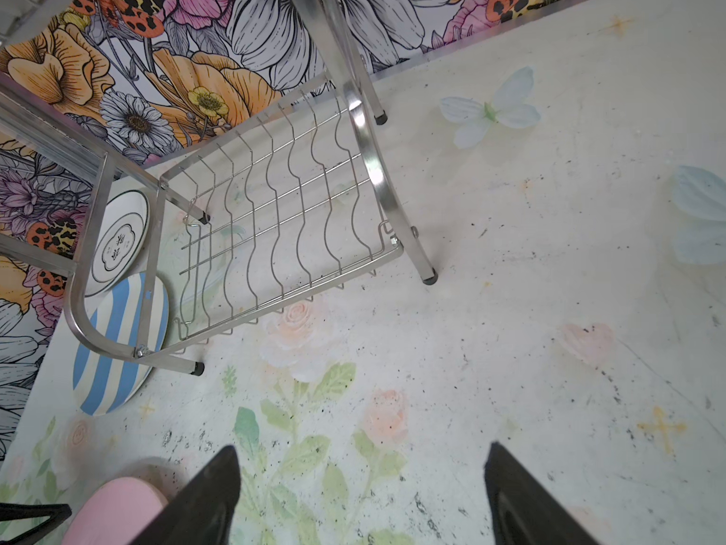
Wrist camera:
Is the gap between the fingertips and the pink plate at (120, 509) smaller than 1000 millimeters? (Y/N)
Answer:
Y
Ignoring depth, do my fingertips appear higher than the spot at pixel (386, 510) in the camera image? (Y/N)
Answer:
Y
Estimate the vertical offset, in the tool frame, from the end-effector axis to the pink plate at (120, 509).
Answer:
290 millimeters down
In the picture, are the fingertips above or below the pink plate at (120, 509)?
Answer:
above
